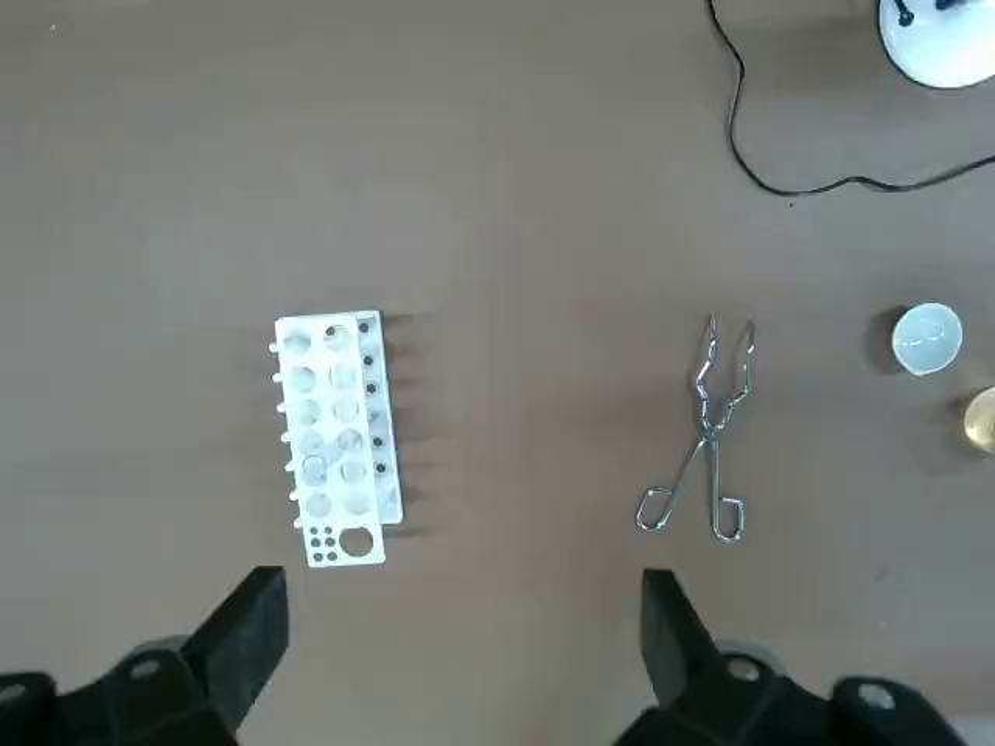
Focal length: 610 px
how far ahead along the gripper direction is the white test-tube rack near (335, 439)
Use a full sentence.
Along the gripper's pointing direction, the white test-tube rack near (335, 439) lies ahead of the fingertips by 359 millimeters.
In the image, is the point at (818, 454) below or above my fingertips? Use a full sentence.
In the image, the point at (818, 454) is above the fingertips.
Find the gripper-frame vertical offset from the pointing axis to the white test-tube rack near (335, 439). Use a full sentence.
The TCP, moving up or down in the gripper's frame to center on the white test-tube rack near (335, 439), needs to go 45 millimeters down.
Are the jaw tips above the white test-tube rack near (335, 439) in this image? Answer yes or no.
No.
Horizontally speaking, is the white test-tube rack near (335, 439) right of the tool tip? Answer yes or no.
no
